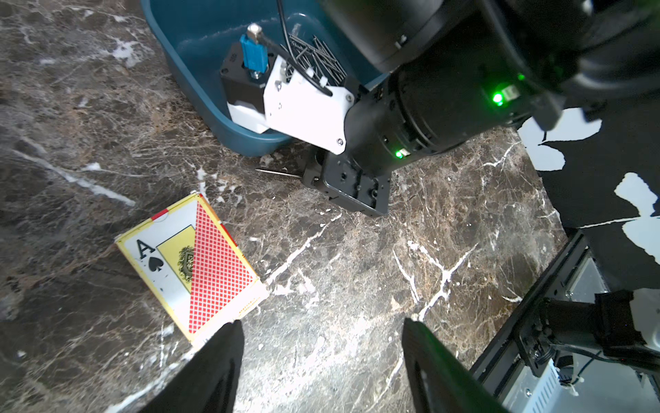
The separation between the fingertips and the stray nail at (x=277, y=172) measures 19.0cm.
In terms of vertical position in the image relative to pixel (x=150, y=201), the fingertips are further down.
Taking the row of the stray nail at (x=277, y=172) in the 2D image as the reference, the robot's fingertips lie below it.
